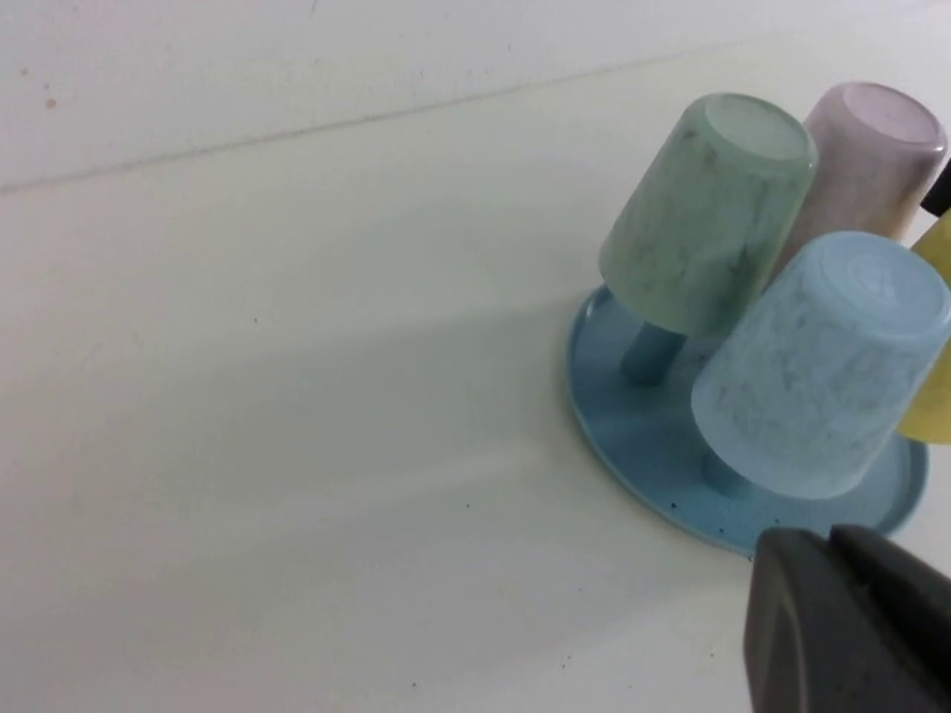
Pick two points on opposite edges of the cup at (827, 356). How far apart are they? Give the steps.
True span ≈ 10.8 cm
Edges: (744, 477), (902, 248)
Span in pixels = sqrt((902 - 744)^2 + (477 - 248)^2) = 278 px
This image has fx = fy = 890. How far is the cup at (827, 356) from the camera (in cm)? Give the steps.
Depth = focal length * true span / span in pixels = 890 * 10.8 / 278 = 34.6 cm
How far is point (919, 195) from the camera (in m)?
0.403
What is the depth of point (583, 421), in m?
0.451
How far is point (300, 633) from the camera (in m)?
0.363
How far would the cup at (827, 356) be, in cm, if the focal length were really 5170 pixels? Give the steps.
Depth = focal length * true span / span in pixels = 5170 * 10.8 / 278 = 200.8 cm
